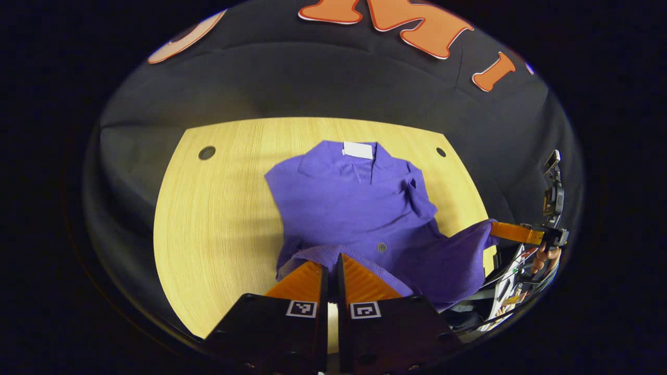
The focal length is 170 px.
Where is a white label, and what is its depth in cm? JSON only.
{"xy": [360, 150], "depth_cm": 46.6}
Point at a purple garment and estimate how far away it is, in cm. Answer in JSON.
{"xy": [355, 207], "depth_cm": 37.2}
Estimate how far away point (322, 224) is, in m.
0.334
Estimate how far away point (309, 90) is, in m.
0.372
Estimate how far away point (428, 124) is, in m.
0.563
